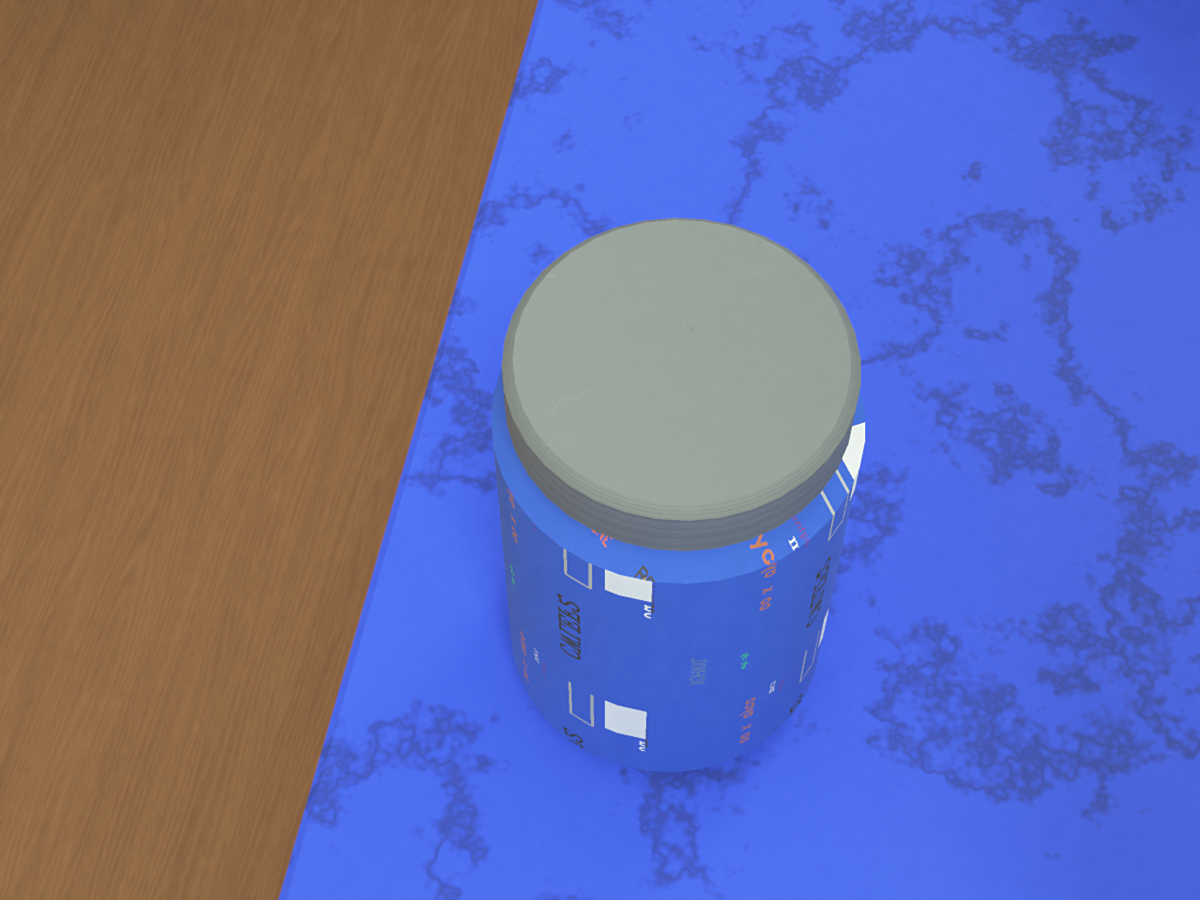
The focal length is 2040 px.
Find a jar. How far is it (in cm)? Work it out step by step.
Location: (674, 487)
Edge pixels: (499, 508), (855, 481)
Size in pixels = √((855 - 499)² + (508 - 481)²) = 357 px
Physical size ≈ 6.5 cm
Depth = focal length × physical size / size in pixels = 2040 × 6.5 / 357 = 37.1 cm
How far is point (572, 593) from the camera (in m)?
0.371
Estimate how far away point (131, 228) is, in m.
1.680
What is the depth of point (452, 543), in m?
0.465
